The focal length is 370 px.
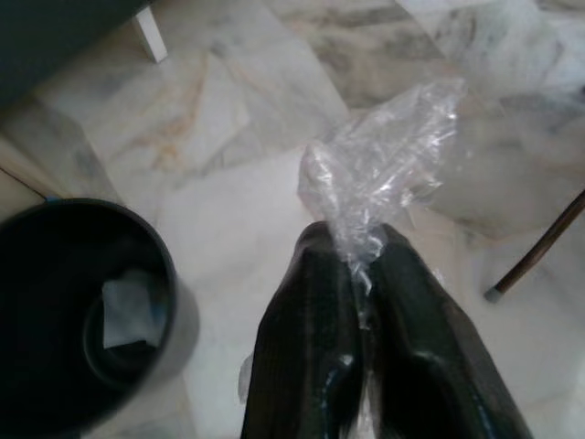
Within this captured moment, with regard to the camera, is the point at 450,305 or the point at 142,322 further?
the point at 142,322

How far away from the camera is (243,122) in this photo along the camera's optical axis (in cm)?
89.1

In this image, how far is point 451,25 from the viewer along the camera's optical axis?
1.002m

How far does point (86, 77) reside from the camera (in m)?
0.923

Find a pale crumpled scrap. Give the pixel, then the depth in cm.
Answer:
[129,314], 70.9 cm

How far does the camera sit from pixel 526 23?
3.309 feet

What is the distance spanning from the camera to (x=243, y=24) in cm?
99.6

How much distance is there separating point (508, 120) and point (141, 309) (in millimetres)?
944

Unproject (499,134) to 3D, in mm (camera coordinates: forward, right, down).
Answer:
(890, 501, -193)

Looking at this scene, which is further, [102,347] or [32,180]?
[102,347]

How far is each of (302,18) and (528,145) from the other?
2.194ft

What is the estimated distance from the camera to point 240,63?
3.115 feet

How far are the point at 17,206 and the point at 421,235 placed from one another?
0.745 meters

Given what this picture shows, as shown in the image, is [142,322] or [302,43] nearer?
[142,322]

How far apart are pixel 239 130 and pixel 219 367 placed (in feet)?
1.725

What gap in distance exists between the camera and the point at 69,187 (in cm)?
82.8

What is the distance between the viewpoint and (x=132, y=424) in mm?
662

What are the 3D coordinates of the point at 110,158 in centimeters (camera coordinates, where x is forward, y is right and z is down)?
(85.3, -42.6, -13.0)
